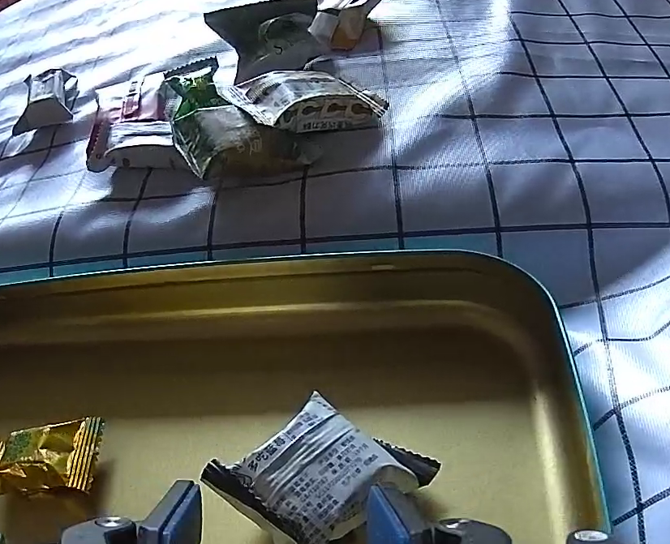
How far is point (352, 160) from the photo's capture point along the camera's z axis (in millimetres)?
279

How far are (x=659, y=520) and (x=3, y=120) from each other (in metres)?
0.449

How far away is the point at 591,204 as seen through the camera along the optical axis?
24.9 cm

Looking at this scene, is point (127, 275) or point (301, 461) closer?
point (301, 461)

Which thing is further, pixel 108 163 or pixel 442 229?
pixel 108 163

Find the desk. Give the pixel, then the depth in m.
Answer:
(564,167), 0.261 m

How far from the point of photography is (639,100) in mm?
286

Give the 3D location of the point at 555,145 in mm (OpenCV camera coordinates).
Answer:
(104, -62, 271)

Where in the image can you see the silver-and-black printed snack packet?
(317,479)

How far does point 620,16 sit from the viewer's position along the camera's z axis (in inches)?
13.46

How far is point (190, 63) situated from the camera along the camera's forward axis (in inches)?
13.61

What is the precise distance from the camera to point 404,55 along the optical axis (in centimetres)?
33.6

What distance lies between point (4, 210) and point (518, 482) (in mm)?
292

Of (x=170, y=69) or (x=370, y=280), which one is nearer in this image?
(x=370, y=280)

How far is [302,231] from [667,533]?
185 mm

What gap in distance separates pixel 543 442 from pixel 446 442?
0.114 ft

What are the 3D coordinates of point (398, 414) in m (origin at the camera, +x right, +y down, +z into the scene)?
(0.023, 0.051, 0.214)

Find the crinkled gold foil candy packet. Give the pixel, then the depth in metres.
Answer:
[41,467], 0.198 metres

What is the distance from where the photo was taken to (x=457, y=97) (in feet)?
0.988

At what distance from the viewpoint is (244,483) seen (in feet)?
0.568
